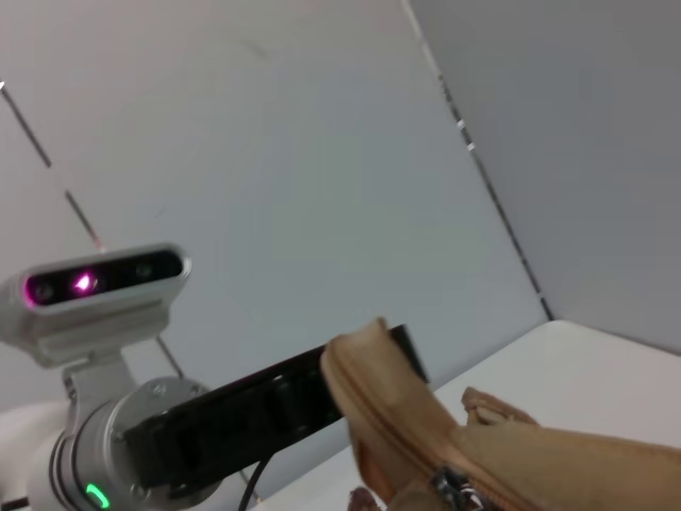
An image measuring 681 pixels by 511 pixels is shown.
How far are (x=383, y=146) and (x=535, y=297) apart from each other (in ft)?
0.830

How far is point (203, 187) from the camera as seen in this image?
2.183ft

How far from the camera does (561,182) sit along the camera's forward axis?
2.011 ft

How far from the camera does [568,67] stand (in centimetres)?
52.7

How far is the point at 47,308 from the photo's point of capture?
0.885 feet

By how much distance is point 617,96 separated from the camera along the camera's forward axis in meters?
0.495

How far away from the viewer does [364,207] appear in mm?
709

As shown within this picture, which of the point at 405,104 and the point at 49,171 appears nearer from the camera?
the point at 49,171

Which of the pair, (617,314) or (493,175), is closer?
(617,314)

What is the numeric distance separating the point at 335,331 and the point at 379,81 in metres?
0.278

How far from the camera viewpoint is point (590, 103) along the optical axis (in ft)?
1.728

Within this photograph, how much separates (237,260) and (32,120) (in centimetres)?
23.6

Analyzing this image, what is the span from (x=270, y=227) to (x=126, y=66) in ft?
0.694

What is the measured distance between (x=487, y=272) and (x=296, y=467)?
1.017ft

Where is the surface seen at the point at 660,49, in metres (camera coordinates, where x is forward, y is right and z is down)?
(0.438, 0.210, -0.140)

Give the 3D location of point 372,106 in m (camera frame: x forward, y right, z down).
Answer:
(0.701, 0.027, -0.163)

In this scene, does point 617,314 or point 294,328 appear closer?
point 617,314

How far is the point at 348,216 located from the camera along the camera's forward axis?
70.6cm

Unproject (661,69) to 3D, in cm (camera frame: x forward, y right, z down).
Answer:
(44.6, 21.5, -12.9)

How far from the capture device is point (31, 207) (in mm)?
626

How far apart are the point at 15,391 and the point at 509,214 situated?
0.546 m
